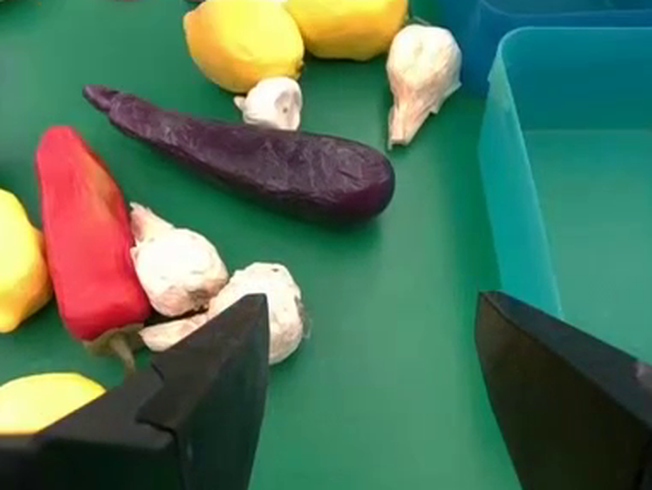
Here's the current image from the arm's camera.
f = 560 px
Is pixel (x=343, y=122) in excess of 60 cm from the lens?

no

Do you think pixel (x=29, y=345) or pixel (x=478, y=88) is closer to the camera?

pixel (x=29, y=345)

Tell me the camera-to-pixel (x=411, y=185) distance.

approx. 29.0 cm

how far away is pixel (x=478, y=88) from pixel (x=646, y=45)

approx. 8.1 cm

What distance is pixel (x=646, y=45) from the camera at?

approx. 26.1 cm

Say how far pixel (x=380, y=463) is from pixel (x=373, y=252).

approx. 9.6 cm

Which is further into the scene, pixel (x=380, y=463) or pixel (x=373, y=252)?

pixel (x=373, y=252)

